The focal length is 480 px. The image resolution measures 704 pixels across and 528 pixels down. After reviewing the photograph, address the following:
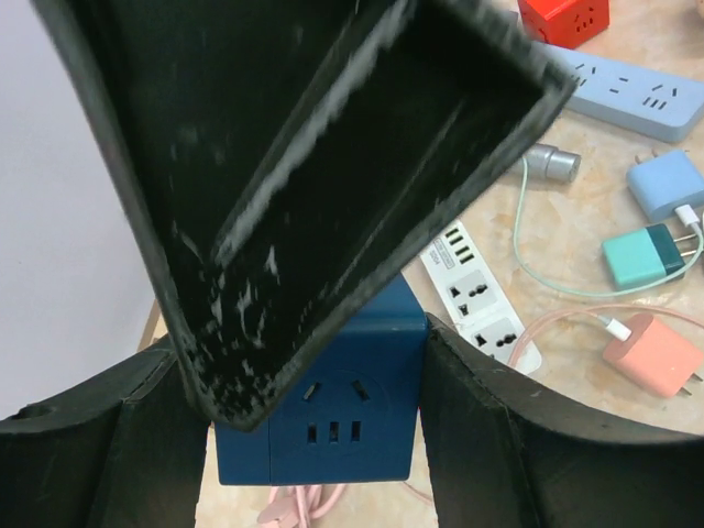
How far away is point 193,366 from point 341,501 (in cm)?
40.5

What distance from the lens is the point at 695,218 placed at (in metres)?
0.379

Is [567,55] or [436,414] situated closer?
[436,414]

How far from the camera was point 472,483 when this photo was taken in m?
0.094

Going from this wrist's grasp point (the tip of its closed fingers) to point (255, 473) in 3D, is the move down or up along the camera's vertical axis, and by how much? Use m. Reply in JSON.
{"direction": "down", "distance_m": 0.043}

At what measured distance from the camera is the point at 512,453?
0.244 ft

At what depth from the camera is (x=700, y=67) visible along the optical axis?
17.20 inches

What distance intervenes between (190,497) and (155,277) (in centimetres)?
6.8

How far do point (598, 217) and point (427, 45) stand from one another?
1.388 ft

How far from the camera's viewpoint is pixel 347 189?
69 millimetres

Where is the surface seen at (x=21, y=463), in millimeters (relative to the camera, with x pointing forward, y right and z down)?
(48, -35, 21)

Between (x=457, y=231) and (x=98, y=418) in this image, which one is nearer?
(x=98, y=418)

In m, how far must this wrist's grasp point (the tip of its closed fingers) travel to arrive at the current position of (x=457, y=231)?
0.325

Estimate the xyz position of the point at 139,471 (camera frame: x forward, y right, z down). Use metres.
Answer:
(0.079, -0.037, 0.036)

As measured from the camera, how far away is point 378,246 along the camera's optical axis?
0.074 metres

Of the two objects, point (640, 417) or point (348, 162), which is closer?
point (348, 162)

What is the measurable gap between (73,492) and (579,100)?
1.635 feet

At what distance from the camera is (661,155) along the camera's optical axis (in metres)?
0.399

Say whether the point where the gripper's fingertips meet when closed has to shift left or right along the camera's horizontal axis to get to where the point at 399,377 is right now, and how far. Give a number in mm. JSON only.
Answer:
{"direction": "right", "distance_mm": 25}

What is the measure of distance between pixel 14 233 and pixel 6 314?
9.2cm

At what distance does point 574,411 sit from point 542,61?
0.053 metres

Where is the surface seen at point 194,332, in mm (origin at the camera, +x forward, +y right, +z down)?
(79, -27, 12)

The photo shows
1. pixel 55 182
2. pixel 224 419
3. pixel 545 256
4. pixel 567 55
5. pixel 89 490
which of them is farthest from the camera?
pixel 55 182

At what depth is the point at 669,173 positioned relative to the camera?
0.391 m

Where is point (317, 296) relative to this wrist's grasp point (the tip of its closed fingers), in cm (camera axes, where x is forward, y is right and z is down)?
(-7.0, 0.6, -1.4)

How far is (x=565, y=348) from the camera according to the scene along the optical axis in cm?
40.0

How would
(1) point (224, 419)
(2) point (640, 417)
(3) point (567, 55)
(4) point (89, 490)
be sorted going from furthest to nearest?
(3) point (567, 55), (2) point (640, 417), (1) point (224, 419), (4) point (89, 490)
